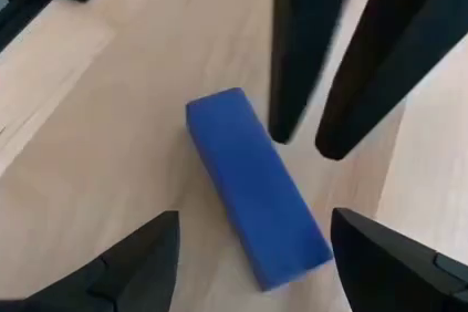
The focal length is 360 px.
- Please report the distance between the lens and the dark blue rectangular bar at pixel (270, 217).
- 12 centimeters
